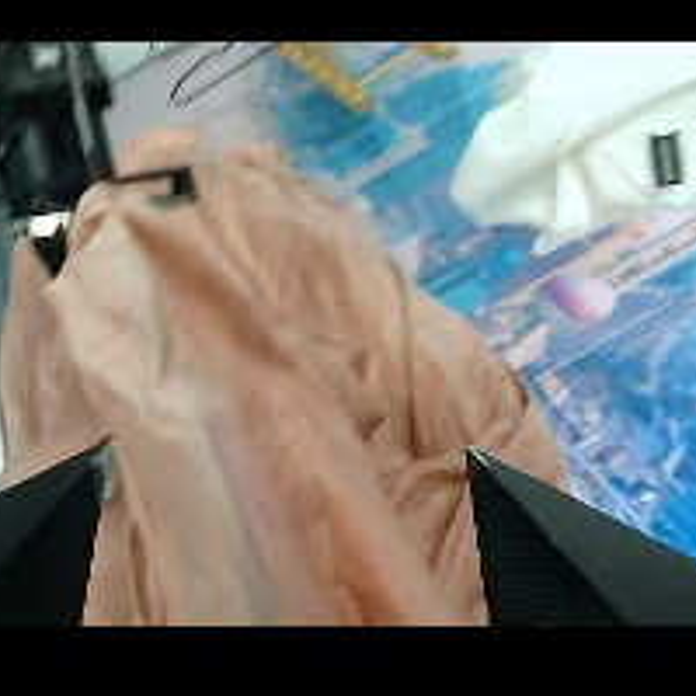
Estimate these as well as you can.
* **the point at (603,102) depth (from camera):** 60 cm
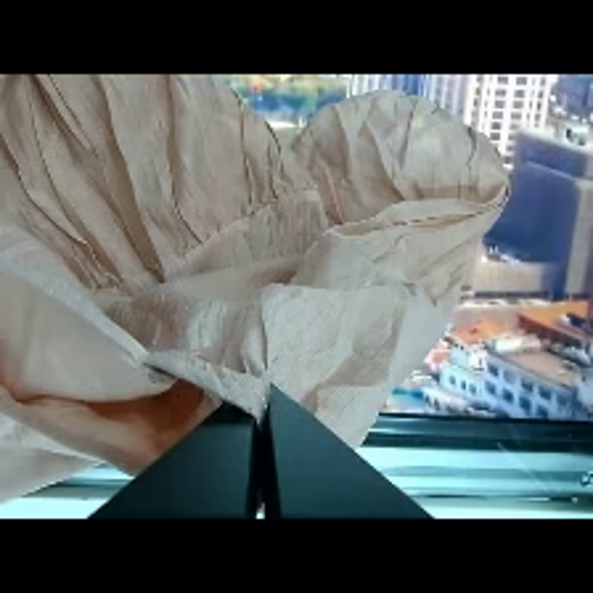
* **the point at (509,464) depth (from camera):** 48 cm
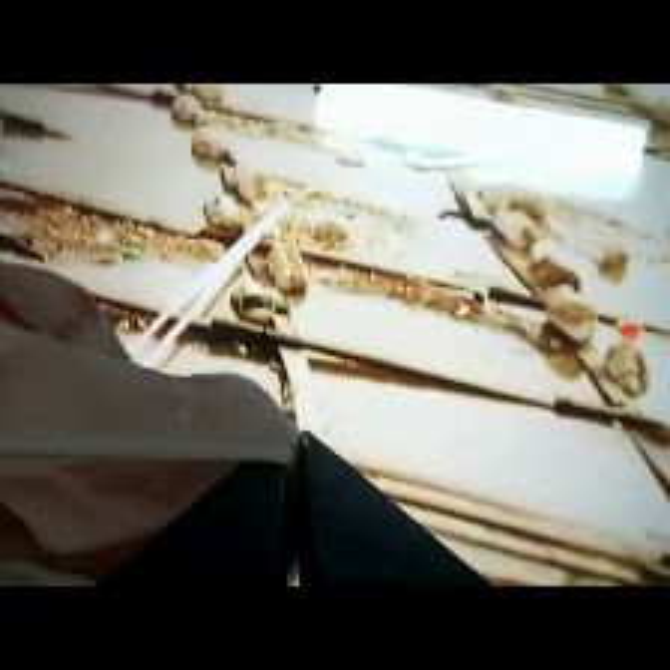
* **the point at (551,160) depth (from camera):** 47 cm
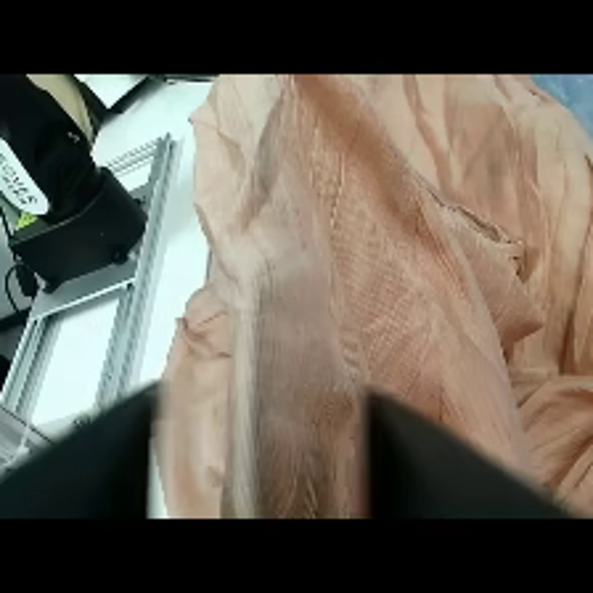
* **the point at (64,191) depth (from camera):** 67 cm
